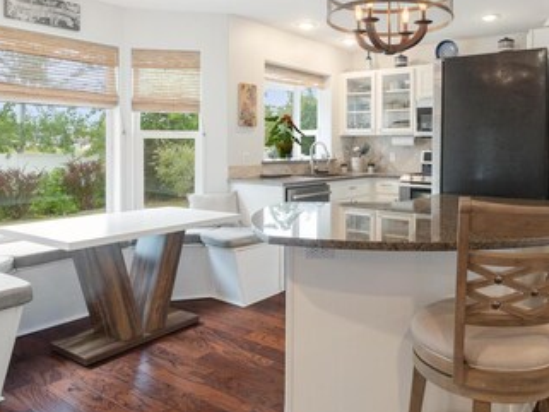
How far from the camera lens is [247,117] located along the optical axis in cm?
442

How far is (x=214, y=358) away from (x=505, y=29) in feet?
13.4

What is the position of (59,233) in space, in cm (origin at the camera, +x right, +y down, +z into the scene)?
(-118, 13, 282)

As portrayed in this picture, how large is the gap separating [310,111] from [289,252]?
387cm

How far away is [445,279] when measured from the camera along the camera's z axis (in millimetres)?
1783

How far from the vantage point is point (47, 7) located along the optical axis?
3623mm

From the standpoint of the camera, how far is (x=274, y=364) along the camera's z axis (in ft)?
9.19

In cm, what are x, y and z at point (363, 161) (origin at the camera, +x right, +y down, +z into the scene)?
(110, -56, 553)

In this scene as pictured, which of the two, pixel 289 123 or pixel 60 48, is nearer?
pixel 60 48

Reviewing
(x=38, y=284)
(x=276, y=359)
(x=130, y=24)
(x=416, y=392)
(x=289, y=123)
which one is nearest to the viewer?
(x=416, y=392)

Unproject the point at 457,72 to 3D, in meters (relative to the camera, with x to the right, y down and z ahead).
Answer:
(1.19, -0.86, 2.80)

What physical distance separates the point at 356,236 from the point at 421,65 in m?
3.84

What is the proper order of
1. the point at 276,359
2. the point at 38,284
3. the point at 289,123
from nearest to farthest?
1. the point at 276,359
2. the point at 38,284
3. the point at 289,123

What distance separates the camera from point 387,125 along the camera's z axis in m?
5.15

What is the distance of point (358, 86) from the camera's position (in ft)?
17.7

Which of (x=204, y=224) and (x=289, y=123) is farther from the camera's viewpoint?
(x=289, y=123)

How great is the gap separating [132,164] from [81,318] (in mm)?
1307

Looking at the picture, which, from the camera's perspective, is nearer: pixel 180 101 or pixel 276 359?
pixel 276 359

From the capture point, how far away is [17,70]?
355 cm

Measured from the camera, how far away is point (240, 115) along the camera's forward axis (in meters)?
4.36

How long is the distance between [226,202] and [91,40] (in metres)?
1.76

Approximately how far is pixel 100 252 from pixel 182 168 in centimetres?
159

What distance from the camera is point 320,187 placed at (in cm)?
440
